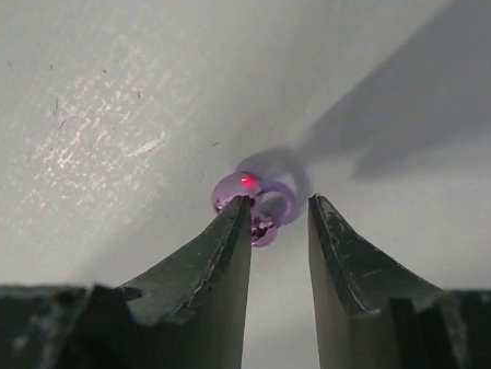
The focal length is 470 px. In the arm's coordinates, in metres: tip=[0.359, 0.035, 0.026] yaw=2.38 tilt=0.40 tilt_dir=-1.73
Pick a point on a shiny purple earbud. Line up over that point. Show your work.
Shiny purple earbud: pixel (243, 183)
Where the gripper would land: (289, 177)
Offset right in the picture ≈ -0.016 m
Offset up in the picture ≈ -0.003 m
Picture right, in the arm's axes = (cos(yaw), sin(yaw)) = (cos(2.38), sin(2.38)) = (-0.724, 0.690)
Picture up, in the arm's axes = (-sin(yaw), cos(yaw)) = (-0.690, -0.724)
Move = offset right × picture right + offset up × picture up = -0.016 × (-0.724, 0.690) + (-0.003) × (-0.690, -0.724) = (0.014, -0.009) m
Goal = tip + move = (0.359, 0.035) + (0.014, -0.009) = (0.373, 0.026) m
Distance to move = √(0.014² + (-0.009)²) = 0.017 m
Lined up already (within 0.02 m)? 0.017 < 0.02, so yes
